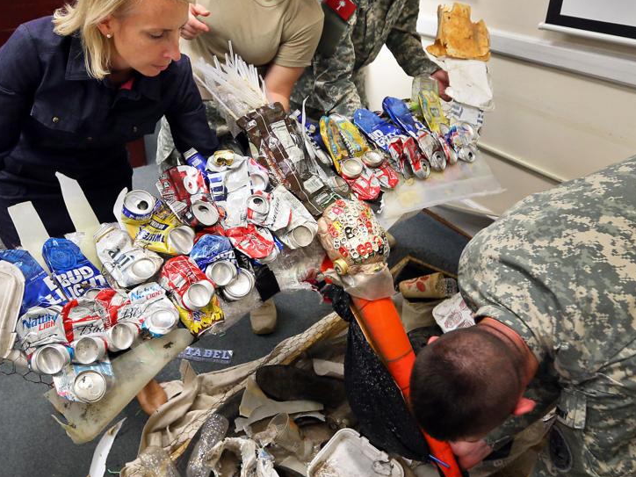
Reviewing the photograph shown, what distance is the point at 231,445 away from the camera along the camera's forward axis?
147cm

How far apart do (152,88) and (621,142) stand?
191cm

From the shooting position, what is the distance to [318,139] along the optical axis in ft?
5.99

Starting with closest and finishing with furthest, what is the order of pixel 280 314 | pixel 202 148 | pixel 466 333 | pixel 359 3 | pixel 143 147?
pixel 466 333 → pixel 202 148 → pixel 359 3 → pixel 280 314 → pixel 143 147

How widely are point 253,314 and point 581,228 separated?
4.97ft

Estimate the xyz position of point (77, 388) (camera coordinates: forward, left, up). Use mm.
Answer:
(1123, 492, -308)

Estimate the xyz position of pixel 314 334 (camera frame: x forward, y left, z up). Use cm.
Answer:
(194, 1, -34)

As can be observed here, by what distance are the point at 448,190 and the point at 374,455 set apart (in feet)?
2.87

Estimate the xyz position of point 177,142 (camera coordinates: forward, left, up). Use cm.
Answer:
(169, 43, 29)

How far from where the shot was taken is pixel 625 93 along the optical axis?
88.8 inches

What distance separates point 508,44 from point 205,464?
2.22 metres

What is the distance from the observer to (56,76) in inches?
53.8

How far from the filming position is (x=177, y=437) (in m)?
1.69

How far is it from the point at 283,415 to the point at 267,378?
131mm

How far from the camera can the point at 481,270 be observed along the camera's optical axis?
48.7 inches

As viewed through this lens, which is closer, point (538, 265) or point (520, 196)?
point (538, 265)

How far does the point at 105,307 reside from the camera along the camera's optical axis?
124cm

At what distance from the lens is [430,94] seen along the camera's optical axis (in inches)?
80.4

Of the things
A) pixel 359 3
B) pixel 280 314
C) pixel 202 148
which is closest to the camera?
pixel 202 148

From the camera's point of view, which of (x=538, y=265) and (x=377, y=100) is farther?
(x=377, y=100)

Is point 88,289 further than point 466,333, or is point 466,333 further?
point 88,289

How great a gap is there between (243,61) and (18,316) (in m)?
1.11

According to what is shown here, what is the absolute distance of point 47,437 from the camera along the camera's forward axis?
1.98 metres
